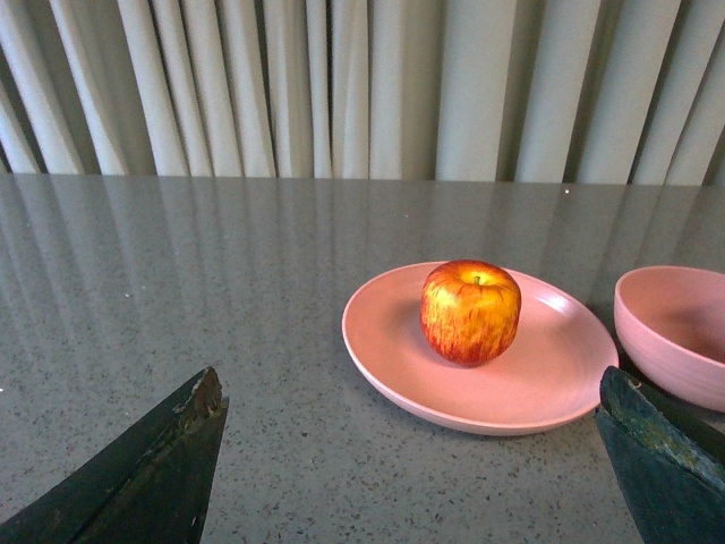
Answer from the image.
The bowl at 668,306 gets reached by a sideways scan starting at the image centre if the scan goes which way, right or left?
right
Say the plate at 539,385 is blown rightward. Does it drift toward the edge or the middle of the image?
the edge
Were the apple moved across to the gripper's other side, would it appear right of the gripper in the image?
no
